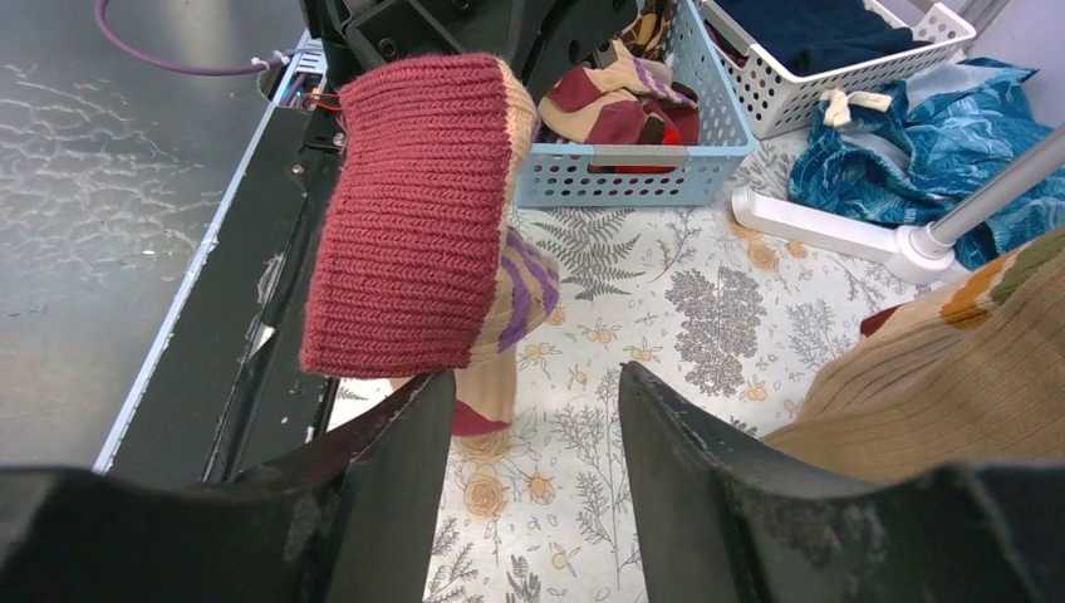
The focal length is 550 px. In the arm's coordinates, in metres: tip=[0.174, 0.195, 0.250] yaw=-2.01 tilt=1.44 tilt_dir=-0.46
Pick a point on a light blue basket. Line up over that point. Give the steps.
Light blue basket: at (556, 182)
Where the gripper would land: (492, 534)
Offset right in the picture ≈ 0.042 m
Offset up in the picture ≈ 0.280 m
Picture right, in the arm's axes = (cos(yaw), sin(yaw)) = (cos(-2.01), sin(-2.01)) = (-0.425, -0.905)
Picture up, in the arm's axes = (-sin(yaw), cos(yaw)) = (0.905, -0.425)
Move = offset right × picture right + offset up × picture up = 0.042 × (-0.425, -0.905) + 0.280 × (0.905, -0.425) = (0.236, -0.157) m
New position = tip + move = (0.174, 0.195) + (0.236, -0.157) = (0.410, 0.038) m
Length of the move = √(0.236² + (-0.157)²) = 0.283 m
Already lined up (within 0.02 m)? 0.283 ≥ 0.02, so no
